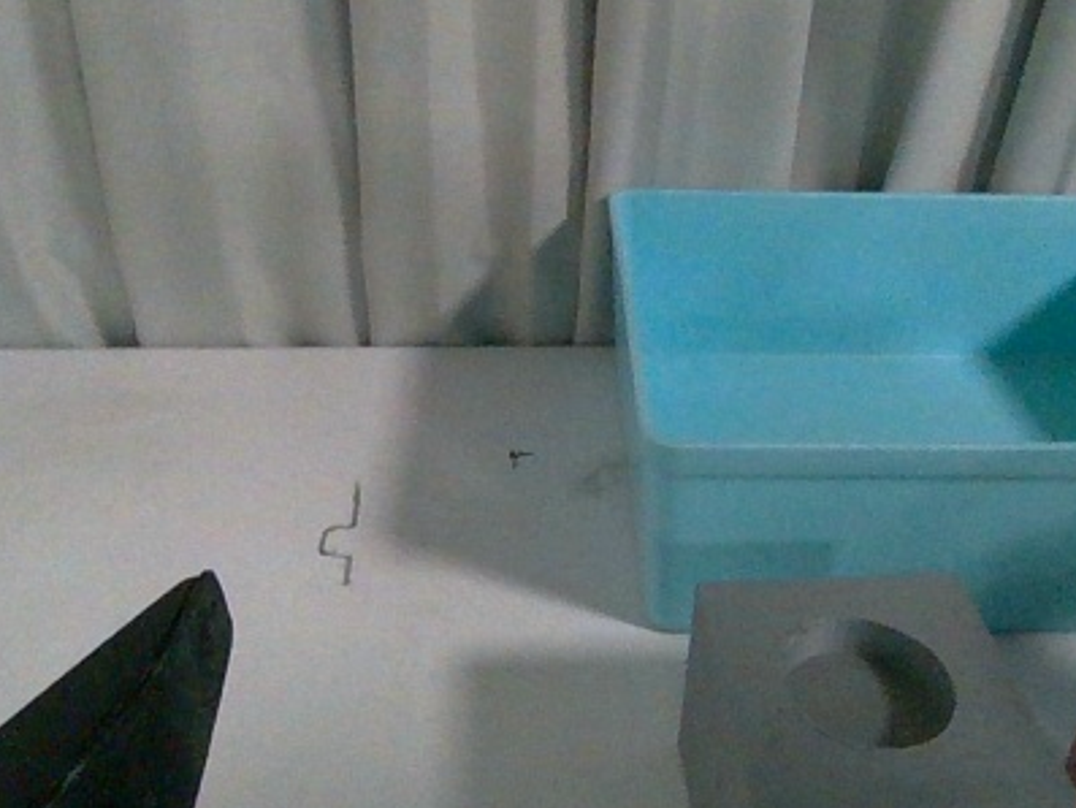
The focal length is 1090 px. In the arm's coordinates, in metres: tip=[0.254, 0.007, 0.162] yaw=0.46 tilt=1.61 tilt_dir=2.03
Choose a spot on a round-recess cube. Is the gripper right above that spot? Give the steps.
Round-recess cube: at (860, 806)
Spot straight below the gripper: below the image
Error right in the image ≈ 0.079 m
Error up in the image ≈ 0.117 m
Image right, in the arm's axes = (cos(yaw), sin(yaw)) = (cos(0.46), sin(0.46)) = (0.896, 0.444)
Image up, in the arm's axes = (-sin(yaw), cos(yaw)) = (-0.444, 0.896)
Move = error right × image right + error up × image up = 0.079 × (0.896, 0.444) + 0.117 × (-0.444, 0.896) = (0.019, 0.140) m
Target = tip + move = (0.254, 0.007) + (0.019, 0.140) = (0.273, 0.147) m
Distance to move = √(0.019² + 0.140²) = 0.141 m
Lined up (within 0.02 m)? 0.141 ≥ 0.02, so no
